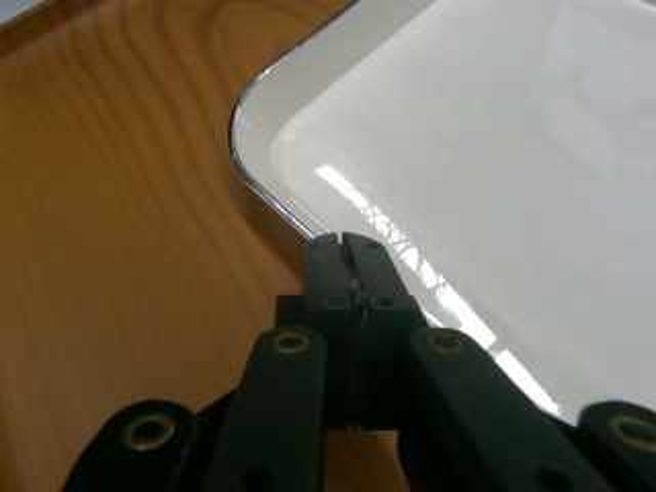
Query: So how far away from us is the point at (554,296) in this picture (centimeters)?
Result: 12.0 cm
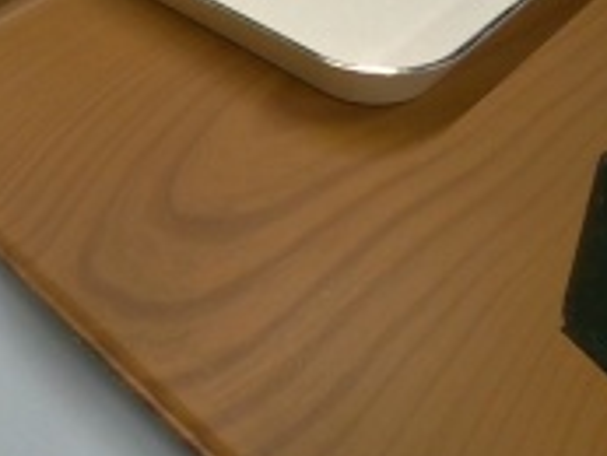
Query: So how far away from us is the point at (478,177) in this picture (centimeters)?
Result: 23.0 cm
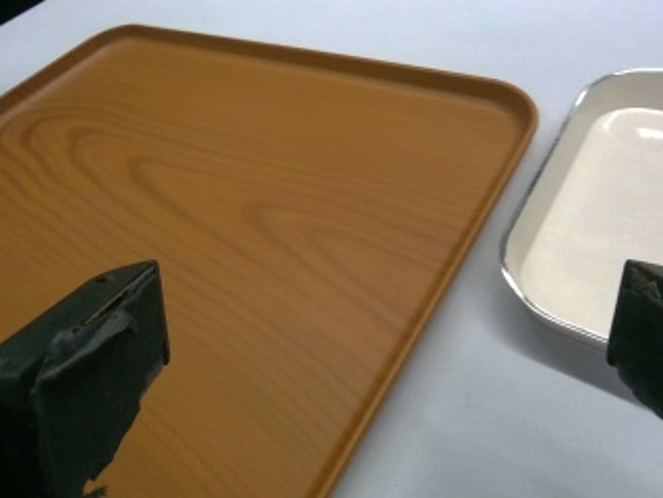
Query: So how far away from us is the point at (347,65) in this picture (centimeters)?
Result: 28.4 cm
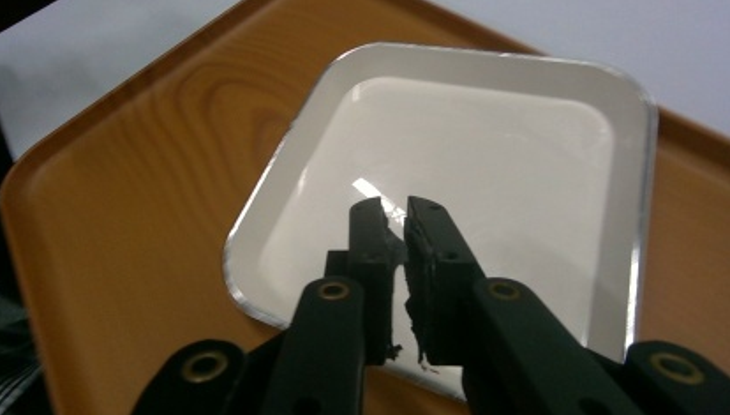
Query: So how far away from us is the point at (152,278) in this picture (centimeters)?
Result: 18.8 cm
